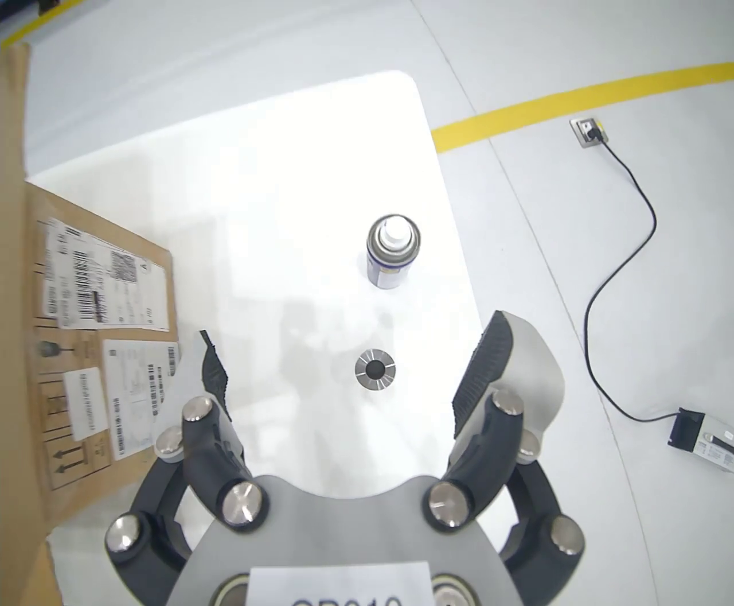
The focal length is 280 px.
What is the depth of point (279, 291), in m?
0.315
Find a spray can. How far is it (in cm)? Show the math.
Location: (393, 252)
Edges: (366, 251), (418, 251)
Size in pixels = 418 − 366 = 52 px
Actual size ≈ 4.2 cm
Distance = focal length × actual size ÷ size in pixels = 280 × 4.2 ÷ 52 = 22.6 cm
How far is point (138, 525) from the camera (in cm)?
6.4
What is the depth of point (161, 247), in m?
0.305
